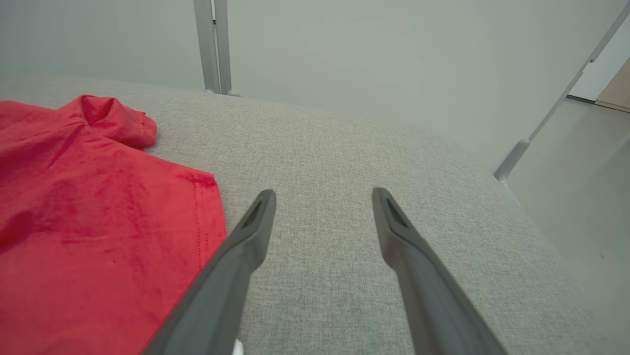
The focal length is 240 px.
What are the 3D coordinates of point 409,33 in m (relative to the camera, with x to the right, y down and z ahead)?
(0.235, -0.354, 0.594)

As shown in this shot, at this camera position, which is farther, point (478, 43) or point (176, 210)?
point (478, 43)

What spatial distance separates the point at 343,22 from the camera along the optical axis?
1.913 ft

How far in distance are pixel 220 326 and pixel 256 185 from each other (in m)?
0.17

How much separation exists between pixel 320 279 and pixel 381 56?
62.2 centimetres

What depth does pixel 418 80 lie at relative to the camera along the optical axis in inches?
26.21

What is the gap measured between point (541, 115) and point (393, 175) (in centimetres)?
77.1

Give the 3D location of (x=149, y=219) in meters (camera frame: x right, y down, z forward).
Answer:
(-0.116, 0.030, 0.169)

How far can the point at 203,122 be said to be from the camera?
0.29 m

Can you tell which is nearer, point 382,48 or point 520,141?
point 382,48

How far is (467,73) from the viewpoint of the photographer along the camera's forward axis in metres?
0.65

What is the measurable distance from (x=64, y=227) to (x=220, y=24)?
597 mm

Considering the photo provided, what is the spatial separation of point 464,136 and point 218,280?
887 mm

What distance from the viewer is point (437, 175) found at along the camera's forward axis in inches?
11.69

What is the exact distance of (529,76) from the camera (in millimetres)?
648

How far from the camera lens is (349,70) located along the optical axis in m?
0.65

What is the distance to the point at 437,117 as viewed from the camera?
2.407 feet

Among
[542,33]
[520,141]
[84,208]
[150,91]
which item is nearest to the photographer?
[84,208]

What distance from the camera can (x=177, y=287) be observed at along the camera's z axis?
146mm

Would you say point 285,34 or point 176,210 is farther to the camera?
point 285,34

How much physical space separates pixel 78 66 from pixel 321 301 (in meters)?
0.90

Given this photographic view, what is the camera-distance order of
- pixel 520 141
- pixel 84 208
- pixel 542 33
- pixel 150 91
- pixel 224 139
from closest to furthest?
1. pixel 84 208
2. pixel 224 139
3. pixel 150 91
4. pixel 542 33
5. pixel 520 141

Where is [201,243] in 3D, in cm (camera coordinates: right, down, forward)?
(-7.7, 4.5, 16.3)
